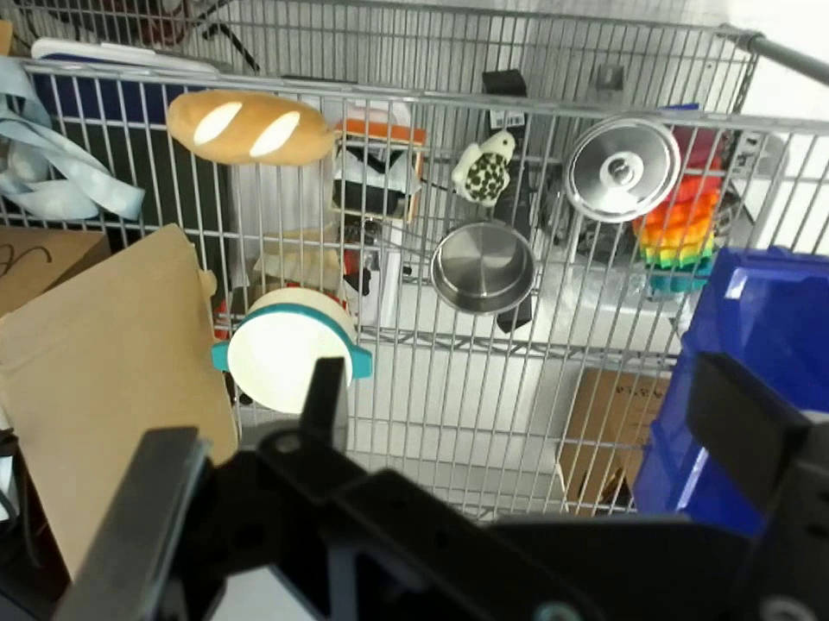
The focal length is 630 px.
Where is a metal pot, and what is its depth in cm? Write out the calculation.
Pixel: (482, 261)
Edges: (430, 267), (534, 267)
Size in pixels = 534 - 430 = 104 px
Actual size ≈ 9.9 cm
Distance = focal length × actual size / size in pixels = 630 × 9.9 / 104 = 60.0 cm
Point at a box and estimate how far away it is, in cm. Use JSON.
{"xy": [94, 320], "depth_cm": 53.9}
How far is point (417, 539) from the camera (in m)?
0.084
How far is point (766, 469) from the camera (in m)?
0.130
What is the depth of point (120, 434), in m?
0.597
